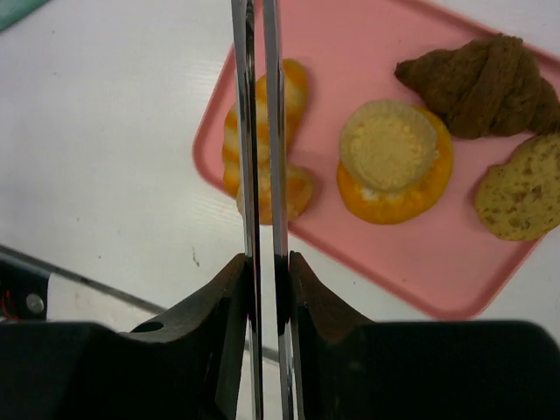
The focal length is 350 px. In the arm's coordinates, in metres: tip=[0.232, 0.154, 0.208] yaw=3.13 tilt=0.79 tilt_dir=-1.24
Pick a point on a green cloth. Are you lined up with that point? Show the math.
Green cloth: at (14, 15)
Where the gripper would land, going straight down: (339, 205)
Offset right in the image ≈ -0.364 m
Offset up in the image ≈ 0.208 m
Image right, in the arm's axes = (cos(yaw), sin(yaw)) = (cos(3.13), sin(3.13)) = (-1.000, 0.012)
Image up, in the arm's axes = (-sin(yaw), cos(yaw)) = (-0.012, -1.000)
Move = offset right × image right + offset up × image up = -0.364 × (-1.000, 0.012) + 0.208 × (-0.012, -1.000) = (0.362, -0.212) m
New position = tip + move = (0.232, 0.154) + (0.362, -0.212) = (0.594, -0.058) m
Length of the move = √(0.362² + (-0.212)²) = 0.420 m
Lined up (within 0.02 m)? 0.420 ≥ 0.02, so no
